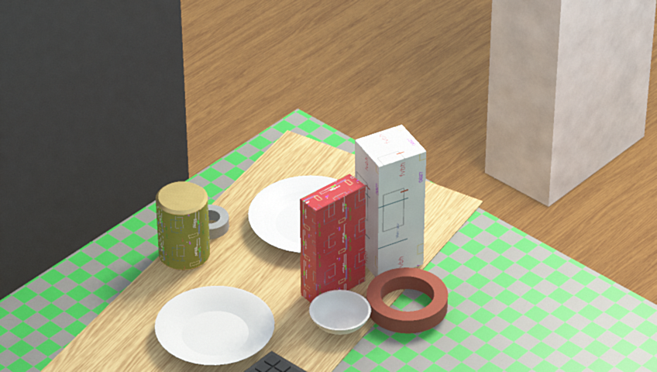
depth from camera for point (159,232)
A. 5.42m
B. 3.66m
B
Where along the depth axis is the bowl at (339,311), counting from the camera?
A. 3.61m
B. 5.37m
A
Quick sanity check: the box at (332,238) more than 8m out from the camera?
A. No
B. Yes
A
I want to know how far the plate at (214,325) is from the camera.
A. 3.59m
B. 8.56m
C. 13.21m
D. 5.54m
A
